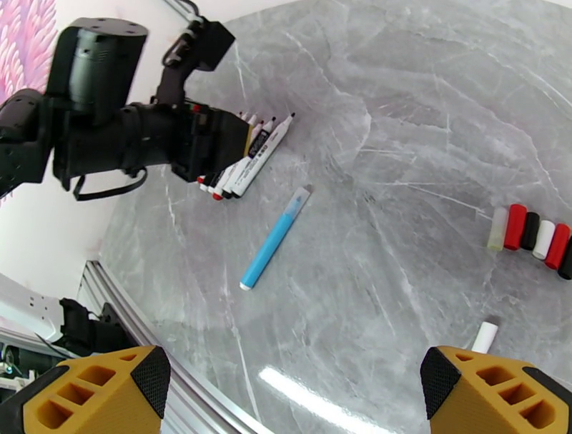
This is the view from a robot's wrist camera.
Q: How much distance separates the camera from the blue pen at [275, 240]? Measure in mm. Tell me briefly.
A: I'd estimate 338 mm.
Q: What depth does the camera see the pen caps at [533, 236] at? Measure in mm. Tell me briefly.
A: 194 mm, roughly.
Q: I'm trying to figure out how much farther back the spot at pixel [144, 96] is than the spot at pixel [412, 397]. Any idea? Measure in mm. Tell me briefly.
A: That's about 457 mm.
Q: Along the viewing direction, how far away is the spot at pixel [415, 345]? Measure in mm. Tell me briefly.
A: Depth: 233 mm.
Q: For this image, determine the depth of the spot at pixel [476, 382]. Measure in mm. Tell me briefly.
A: Depth: 60 mm.
Q: How far away from the viewer does the spot at pixel [337, 330] sit? Measure in mm. Tell me briefly.
A: Depth: 277 mm.
Q: Report the depth value at the spot at pixel [388, 313]. Measure in mm. Tell me briefly.
A: I'd say 256 mm.
Q: Say how far the blue pen at [275, 240] is from the pen caps at [533, 236]. Measure in mm. Tell me briefly.
A: Close to 268 mm.
